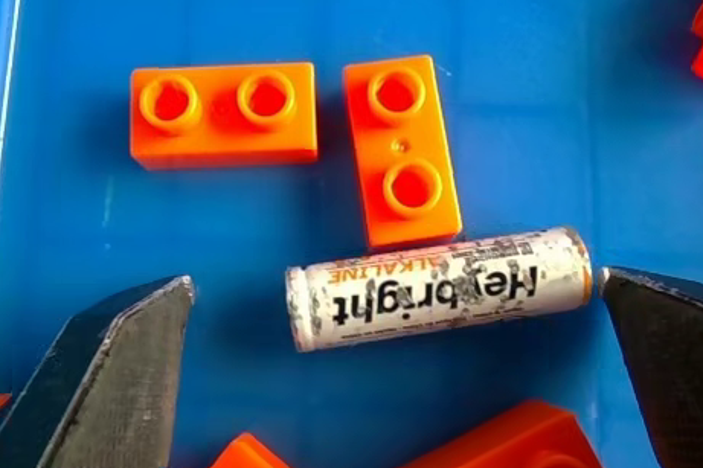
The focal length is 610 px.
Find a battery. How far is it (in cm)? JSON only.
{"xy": [464, 284], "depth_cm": 9.2}
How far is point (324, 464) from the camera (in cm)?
9.9
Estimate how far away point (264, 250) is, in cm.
10.4
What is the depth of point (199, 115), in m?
0.096
